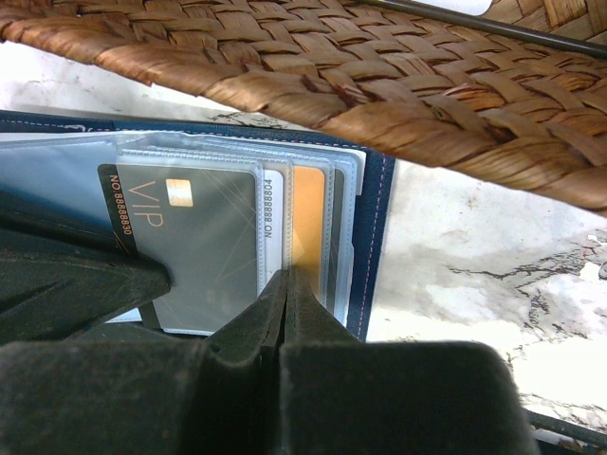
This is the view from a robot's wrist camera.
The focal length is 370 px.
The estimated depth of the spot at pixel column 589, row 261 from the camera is 122 millimetres.
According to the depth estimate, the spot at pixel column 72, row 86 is 153 millimetres from the camera.
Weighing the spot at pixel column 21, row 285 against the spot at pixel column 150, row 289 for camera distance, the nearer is the spot at pixel column 21, row 285.
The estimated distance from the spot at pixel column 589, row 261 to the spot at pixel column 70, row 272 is 176 millimetres.
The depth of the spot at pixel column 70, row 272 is 129 millimetres.
